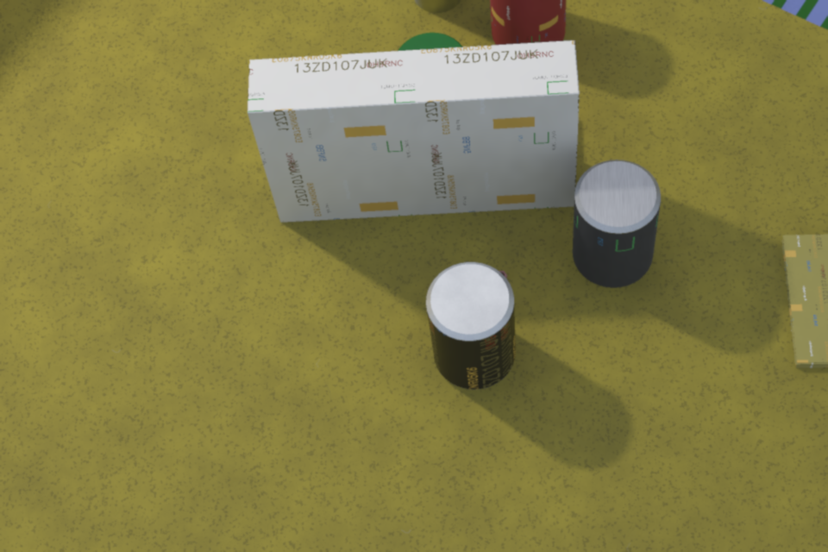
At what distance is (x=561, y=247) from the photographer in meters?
1.420

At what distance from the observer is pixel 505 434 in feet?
4.390

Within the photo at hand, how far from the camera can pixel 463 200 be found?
1426 millimetres

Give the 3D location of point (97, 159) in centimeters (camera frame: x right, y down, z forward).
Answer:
(-31.2, -11.4, 150.4)

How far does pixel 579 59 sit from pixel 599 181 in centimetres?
23.7

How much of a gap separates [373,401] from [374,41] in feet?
1.297

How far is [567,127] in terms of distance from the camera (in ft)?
4.329

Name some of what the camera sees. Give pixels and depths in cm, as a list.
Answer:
- box (417, 130): 132.0 cm

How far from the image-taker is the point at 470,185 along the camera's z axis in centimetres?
140.3

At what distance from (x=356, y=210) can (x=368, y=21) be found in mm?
233

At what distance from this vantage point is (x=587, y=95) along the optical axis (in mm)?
1497

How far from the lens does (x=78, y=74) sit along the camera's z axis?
5.101ft

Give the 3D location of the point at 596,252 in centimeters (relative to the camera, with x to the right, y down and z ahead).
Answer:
(16.1, -2.1, 134.3)

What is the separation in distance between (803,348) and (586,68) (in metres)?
0.361

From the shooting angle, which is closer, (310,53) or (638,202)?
(638,202)

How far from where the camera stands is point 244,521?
1318mm

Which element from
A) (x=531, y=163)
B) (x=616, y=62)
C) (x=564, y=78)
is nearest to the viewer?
(x=564, y=78)

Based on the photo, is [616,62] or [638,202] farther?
[616,62]
